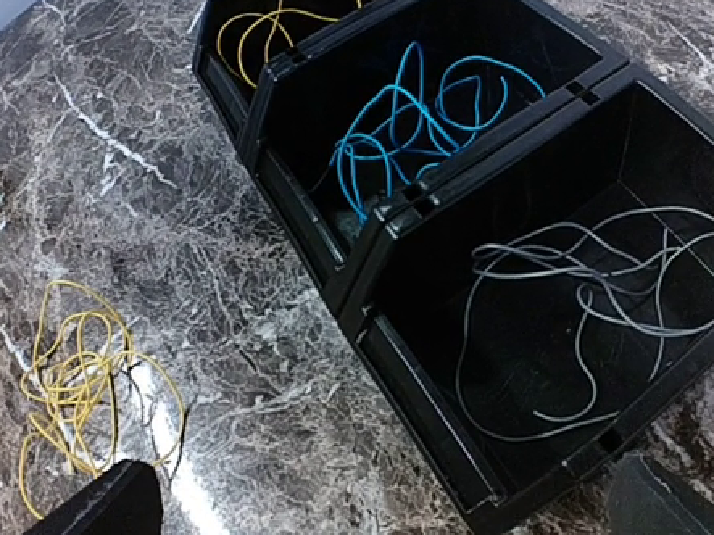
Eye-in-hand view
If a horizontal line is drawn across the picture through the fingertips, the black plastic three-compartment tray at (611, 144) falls above it.
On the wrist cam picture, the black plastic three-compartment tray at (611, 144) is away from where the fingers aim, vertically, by 0.011 m up.
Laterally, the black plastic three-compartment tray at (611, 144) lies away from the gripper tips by 0.111 m to the right.
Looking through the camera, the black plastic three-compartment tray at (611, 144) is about 0.253 m away.
